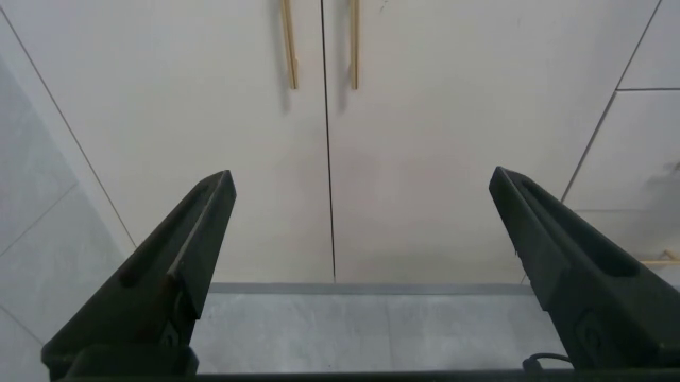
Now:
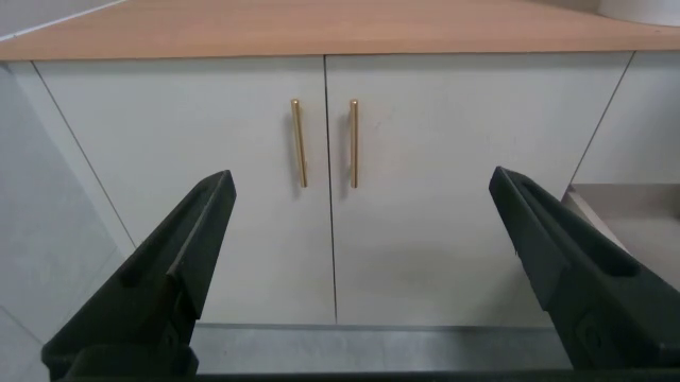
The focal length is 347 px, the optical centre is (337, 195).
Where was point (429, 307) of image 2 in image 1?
[440, 260]
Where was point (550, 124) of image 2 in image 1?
[595, 1]
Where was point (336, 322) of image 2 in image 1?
[334, 280]
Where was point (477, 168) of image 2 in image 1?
[502, 67]
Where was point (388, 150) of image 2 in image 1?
[395, 41]
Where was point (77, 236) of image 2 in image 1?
[25, 156]
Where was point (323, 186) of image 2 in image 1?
[318, 94]
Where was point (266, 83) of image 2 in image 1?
out of view
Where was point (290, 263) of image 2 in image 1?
[281, 202]
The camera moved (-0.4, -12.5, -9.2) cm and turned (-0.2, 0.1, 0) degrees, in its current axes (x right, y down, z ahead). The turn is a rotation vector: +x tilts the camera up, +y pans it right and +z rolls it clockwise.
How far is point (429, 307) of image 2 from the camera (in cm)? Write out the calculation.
Match in image 1: (440, 260)
Lens distortion: small
With the camera's turn undone = (440, 260) rotated by (0.2, -0.1, 0) degrees = (439, 259)
Shift in y = 259 - 307 = -48 px
Pixels from centre = 259 - 195 = 64 px
Depth = (focal length * move down - pixels from centre * move ahead) / shift = (347 * (-12.5) - 64 * (-9.2)) / (-48) = (-4337.5 - (-588.8)) / (-48) = -3748.7 / (-48) = 78.1 cm
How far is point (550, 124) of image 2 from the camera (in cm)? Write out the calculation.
Match in image 1: (595, 1)
Lens distortion: small
With the camera's turn undone = (595, 1) rotated by (0.2, -0.1, 0) degrees = (595, 0)
Shift in y = 0 - 124 = -124 px
Pixels from centre = 0 - 195 = -195 px
Depth = (focal length * move down - pixels from centre * move ahead) / shift = (347 * (-12.5) - (-195) * (-9.2)) / (-124) = (-4337.5 - 1794) / (-124) = -6131.5 / (-124) = 49.4 cm
